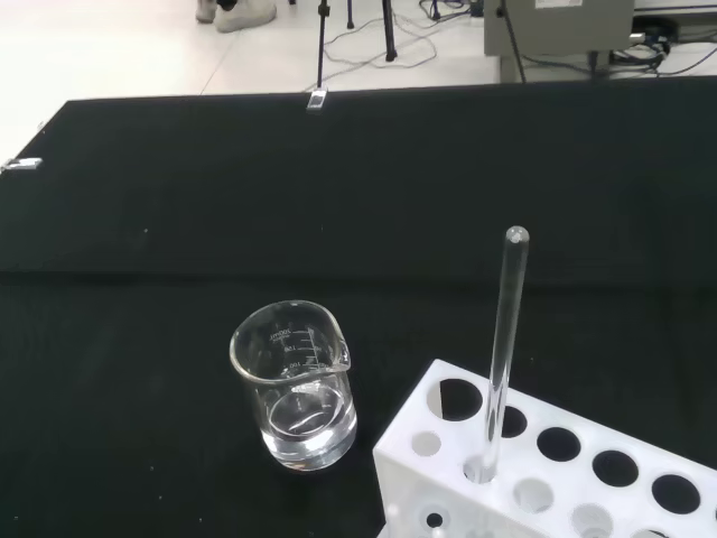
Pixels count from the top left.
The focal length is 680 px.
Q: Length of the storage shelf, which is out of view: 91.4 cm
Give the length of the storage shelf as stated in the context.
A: 91.4 cm
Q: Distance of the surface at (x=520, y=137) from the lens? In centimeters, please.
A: The surface at (x=520, y=137) has a depth from the camera of 72.1 cm.
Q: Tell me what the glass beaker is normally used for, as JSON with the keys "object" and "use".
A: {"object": "glass beaker", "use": "holding, mixing and roughly measuring liquids"}
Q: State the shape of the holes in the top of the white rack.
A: The holes in the top of the white rack are round.
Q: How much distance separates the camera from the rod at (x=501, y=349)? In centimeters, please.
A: The photo places the rod at (x=501, y=349) at a depth of 27.0 cm.
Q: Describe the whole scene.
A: A table covered in black cloth holds some laboratory equipment, including a glass container with clear liquid and a white holder with a clear rod standing in it. Beyond the table there is a pale floor with cables, dark stand legs, a grey box and part of a person's shoes.
